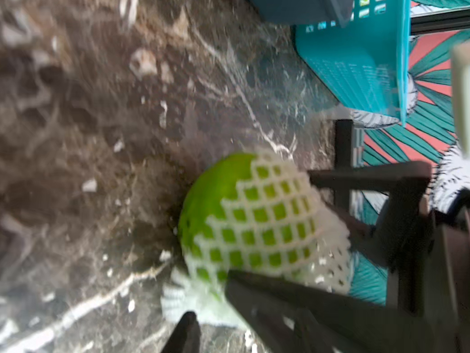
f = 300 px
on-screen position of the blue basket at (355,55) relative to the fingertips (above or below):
above
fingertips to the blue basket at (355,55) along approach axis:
9.1 in
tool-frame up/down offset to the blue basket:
up 1.4 in
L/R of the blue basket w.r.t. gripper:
right
